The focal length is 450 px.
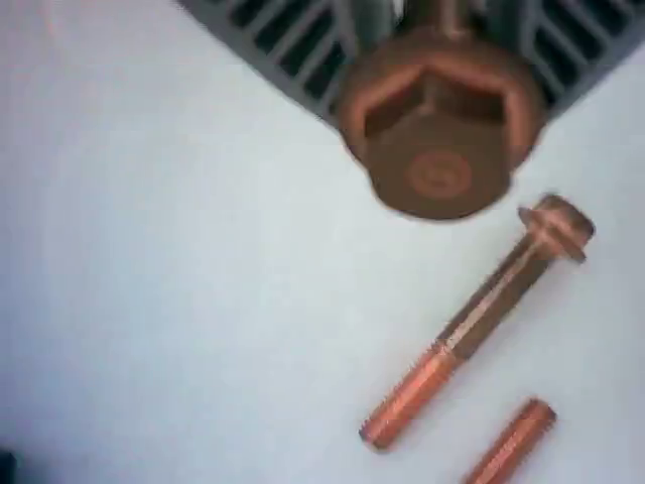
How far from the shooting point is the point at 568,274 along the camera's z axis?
24.2 cm

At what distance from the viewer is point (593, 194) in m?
0.240

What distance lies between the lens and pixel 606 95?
237 mm

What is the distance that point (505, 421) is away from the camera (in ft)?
0.805

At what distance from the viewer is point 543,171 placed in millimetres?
242

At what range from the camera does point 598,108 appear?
23.7 centimetres

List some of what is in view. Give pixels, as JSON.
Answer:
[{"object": "copper bolt", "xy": [435, 141]}]

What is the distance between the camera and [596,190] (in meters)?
0.240

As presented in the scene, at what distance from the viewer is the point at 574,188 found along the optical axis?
241 mm
